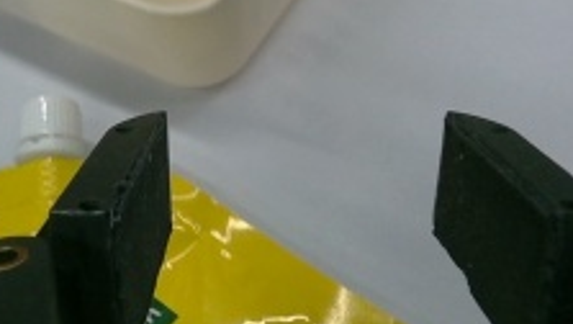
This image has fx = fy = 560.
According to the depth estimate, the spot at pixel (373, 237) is 18.2cm from the camera.
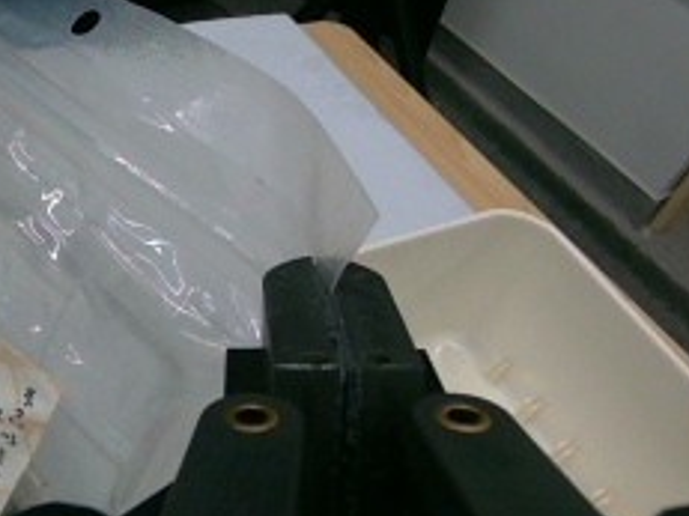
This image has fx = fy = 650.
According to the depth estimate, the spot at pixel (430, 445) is 6.8cm from the camera.
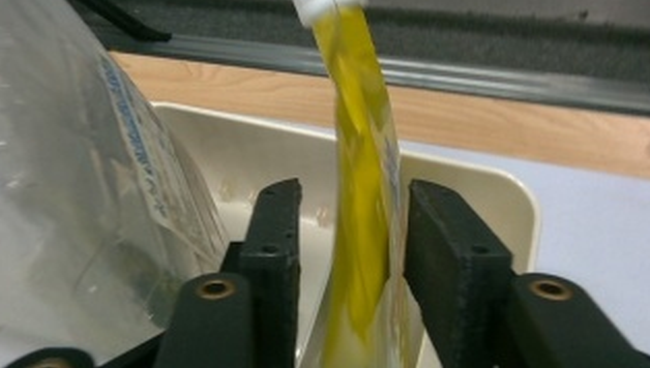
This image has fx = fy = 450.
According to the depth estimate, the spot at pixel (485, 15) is 128.3cm from the camera.
